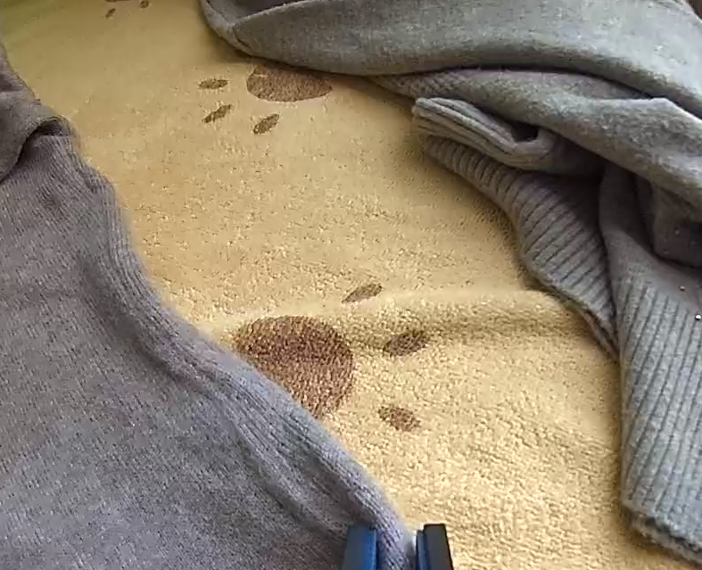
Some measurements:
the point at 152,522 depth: 0.13 metres
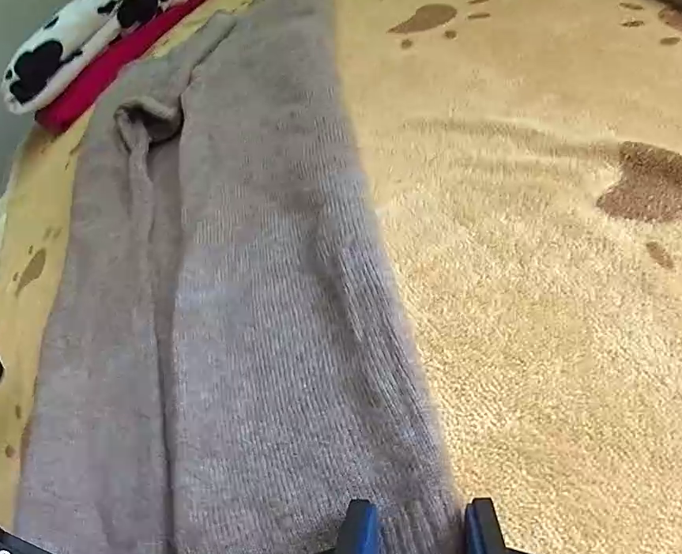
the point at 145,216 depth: 0.30 metres
